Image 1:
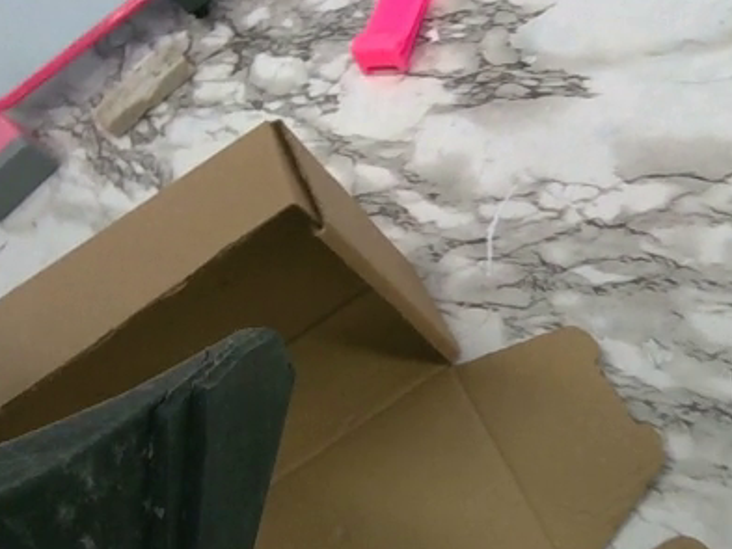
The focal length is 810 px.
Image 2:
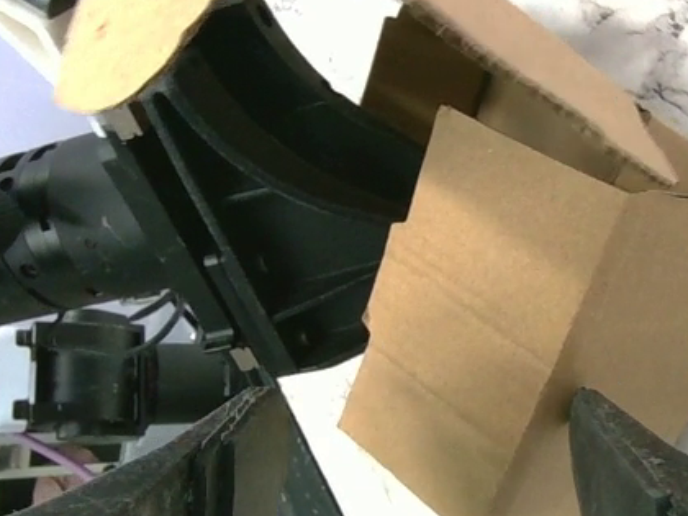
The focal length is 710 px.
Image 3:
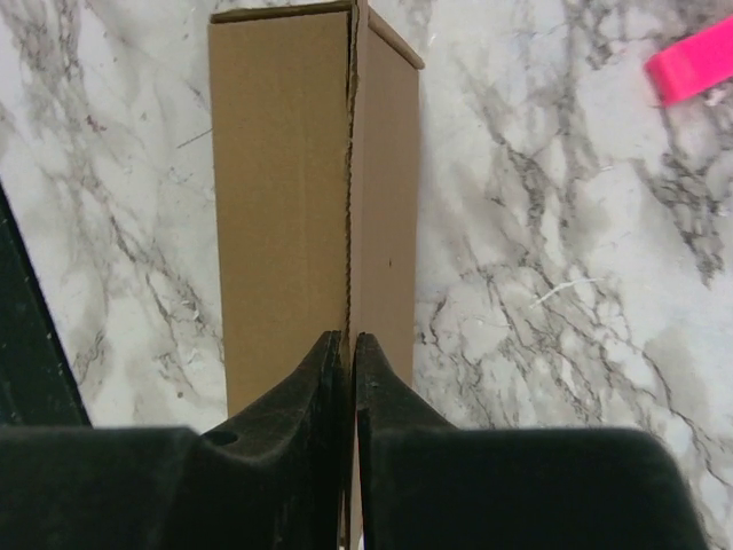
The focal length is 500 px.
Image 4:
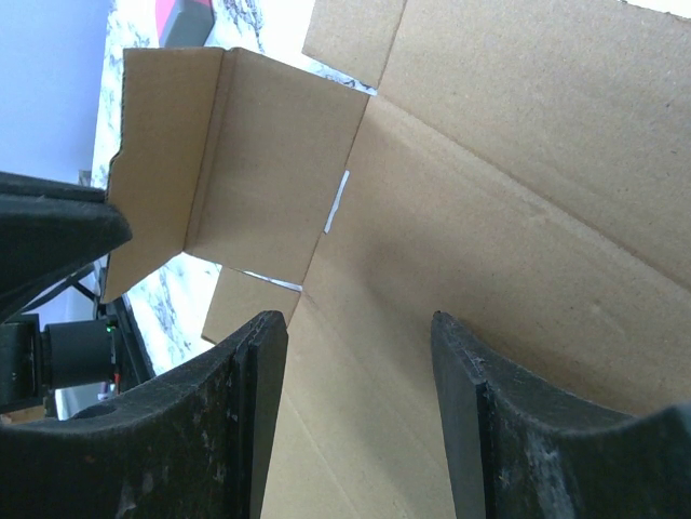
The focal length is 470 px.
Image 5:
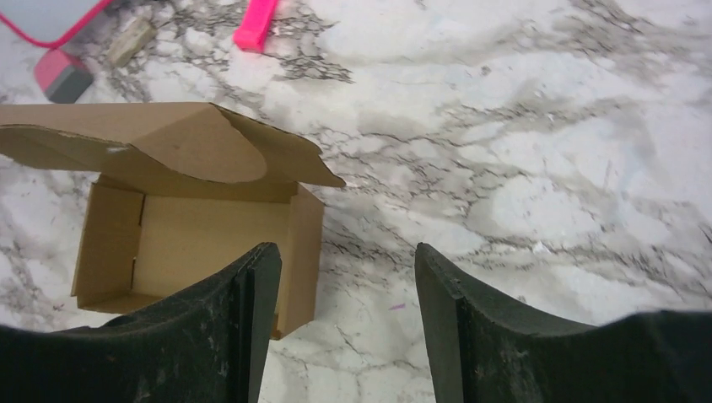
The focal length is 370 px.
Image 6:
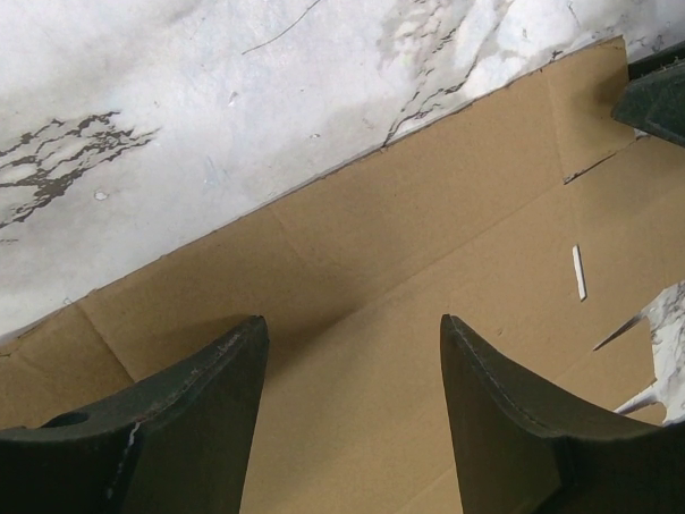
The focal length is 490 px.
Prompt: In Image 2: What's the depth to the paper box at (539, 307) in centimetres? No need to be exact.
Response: 14

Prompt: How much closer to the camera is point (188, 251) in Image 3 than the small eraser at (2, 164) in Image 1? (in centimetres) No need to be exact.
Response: 15

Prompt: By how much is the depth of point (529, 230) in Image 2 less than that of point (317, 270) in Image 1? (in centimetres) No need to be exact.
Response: 18

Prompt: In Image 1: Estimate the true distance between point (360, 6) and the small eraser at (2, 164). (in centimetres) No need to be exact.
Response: 19

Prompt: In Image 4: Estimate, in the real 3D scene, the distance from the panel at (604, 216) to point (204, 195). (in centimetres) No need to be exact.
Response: 14

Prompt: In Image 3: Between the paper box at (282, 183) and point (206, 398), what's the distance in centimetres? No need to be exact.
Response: 19

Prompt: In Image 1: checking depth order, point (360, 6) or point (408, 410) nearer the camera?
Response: point (408, 410)

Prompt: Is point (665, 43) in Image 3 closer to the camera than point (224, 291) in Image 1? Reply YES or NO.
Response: YES

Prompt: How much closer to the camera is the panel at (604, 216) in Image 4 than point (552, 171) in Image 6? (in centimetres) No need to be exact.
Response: 8

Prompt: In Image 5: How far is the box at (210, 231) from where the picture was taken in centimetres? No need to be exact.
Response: 31

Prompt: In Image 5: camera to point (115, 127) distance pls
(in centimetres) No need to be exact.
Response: 14

